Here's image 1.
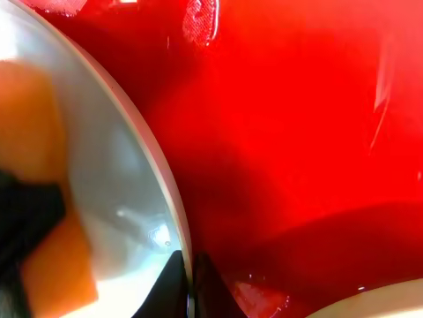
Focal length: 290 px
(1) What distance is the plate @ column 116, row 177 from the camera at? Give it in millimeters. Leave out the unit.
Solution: 96
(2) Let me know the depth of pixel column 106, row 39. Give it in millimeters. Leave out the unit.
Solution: 86
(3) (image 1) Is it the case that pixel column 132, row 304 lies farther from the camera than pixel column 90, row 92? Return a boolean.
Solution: True
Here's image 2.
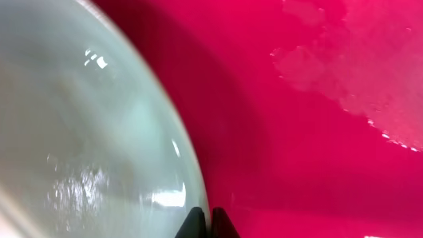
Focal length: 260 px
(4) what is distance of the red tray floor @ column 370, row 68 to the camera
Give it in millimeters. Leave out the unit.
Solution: 85
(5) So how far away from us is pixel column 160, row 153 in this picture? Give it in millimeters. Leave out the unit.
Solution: 100
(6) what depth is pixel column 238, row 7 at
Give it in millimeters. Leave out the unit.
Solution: 88
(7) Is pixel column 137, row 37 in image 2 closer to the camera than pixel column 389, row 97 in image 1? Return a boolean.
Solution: False
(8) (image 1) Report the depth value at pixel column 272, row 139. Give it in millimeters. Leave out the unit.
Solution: 79
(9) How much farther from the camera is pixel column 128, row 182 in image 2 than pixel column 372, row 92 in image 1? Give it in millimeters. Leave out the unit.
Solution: 36
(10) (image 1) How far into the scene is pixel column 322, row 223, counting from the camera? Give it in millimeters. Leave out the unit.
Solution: 81
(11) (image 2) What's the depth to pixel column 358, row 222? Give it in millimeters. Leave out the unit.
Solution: 96
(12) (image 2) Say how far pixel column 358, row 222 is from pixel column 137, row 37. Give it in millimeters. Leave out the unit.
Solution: 108
